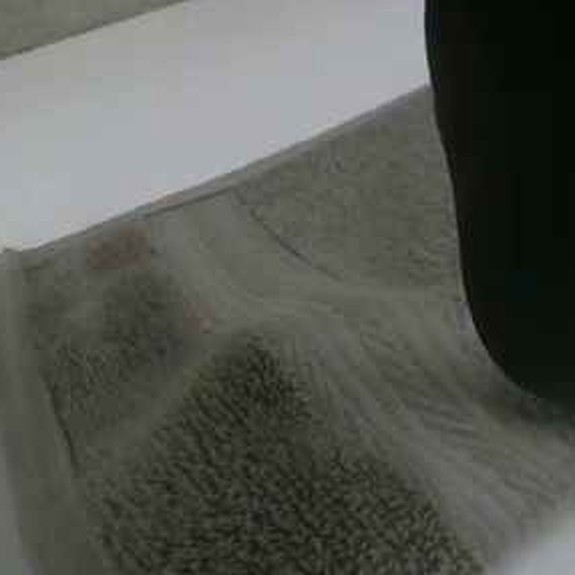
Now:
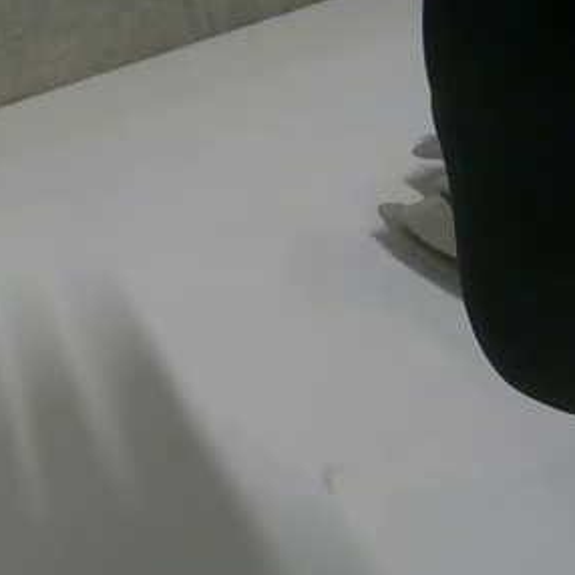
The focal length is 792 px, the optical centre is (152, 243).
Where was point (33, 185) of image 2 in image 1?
[113, 114]
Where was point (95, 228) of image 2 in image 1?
[186, 157]
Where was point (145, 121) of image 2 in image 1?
[225, 51]
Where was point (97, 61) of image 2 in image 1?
out of view
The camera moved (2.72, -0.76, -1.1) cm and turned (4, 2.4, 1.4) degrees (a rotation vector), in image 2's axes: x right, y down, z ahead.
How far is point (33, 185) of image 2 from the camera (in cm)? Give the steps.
Same point in image 1: (113, 114)
Lens distortion: small
Corrected for the turn = (113, 114) rotated by (-4, -2.4, -1.4) degrees = (78, 171)
Disparity in x = 78 - 33 = 45 px
Pixels from centre = 78 - 152 = -74 px
Depth = (focal length · move right - pixels from centre · move ahead) / disparity = (792 · 2.72 - (-74) · (-1.1)) / 45 = (2154.24 - 81.4) / 45 = 2072.84 / 45 = 46.1 cm
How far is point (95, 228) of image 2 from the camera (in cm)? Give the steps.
Same point in image 1: (186, 157)
Lens distortion: small
Corrected for the turn = (186, 157) rotated by (-4, -2.4, -1.4) degrees = (151, 212)
Disparity in x = 151 - 95 = 56 px
Pixels from centre = 151 - 152 = -1 px
Depth = (focal length · move right - pixels from centre · move ahead) / disparity = (792 · 2.72 - (-1) · (-1.1)) / 56 = (2154.24 - 1.1) / 56 = 2153.14 / 56 = 38.4 cm
